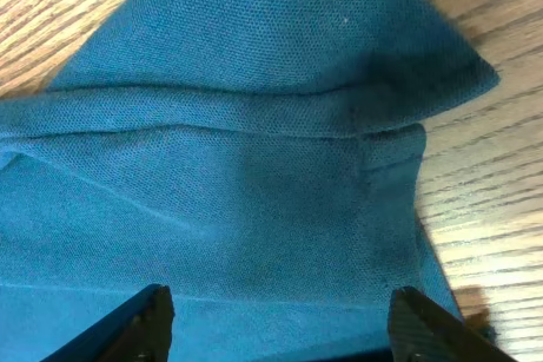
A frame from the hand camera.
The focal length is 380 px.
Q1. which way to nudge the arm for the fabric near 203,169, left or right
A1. Left

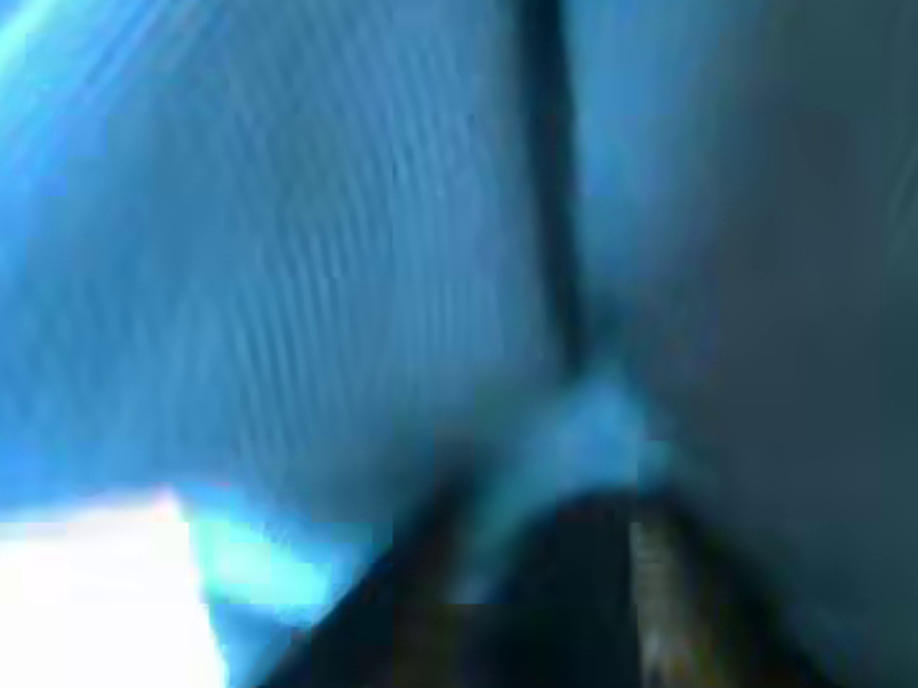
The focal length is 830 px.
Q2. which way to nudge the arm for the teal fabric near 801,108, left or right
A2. Right

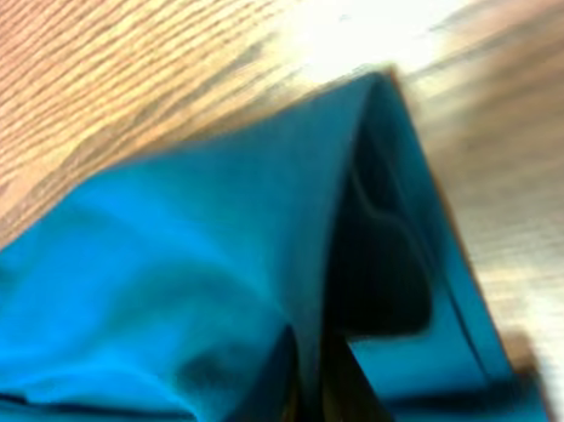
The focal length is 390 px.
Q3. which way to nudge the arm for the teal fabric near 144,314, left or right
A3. Left

